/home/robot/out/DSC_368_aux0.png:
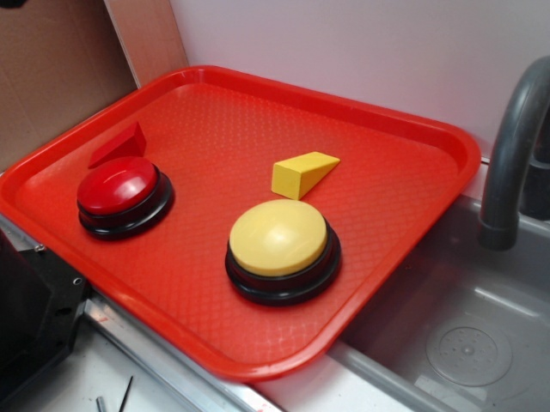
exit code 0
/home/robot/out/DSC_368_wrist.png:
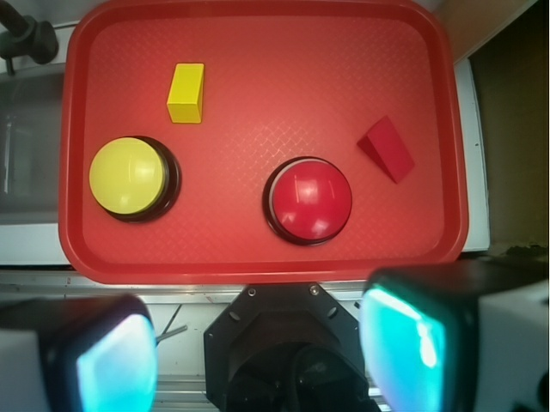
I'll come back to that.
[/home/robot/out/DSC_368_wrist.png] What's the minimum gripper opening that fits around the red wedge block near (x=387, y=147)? 3.8 cm.
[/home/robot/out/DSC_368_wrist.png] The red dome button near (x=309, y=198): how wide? 8.4 cm.
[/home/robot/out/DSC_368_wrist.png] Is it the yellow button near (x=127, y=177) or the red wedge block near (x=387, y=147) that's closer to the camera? The yellow button.
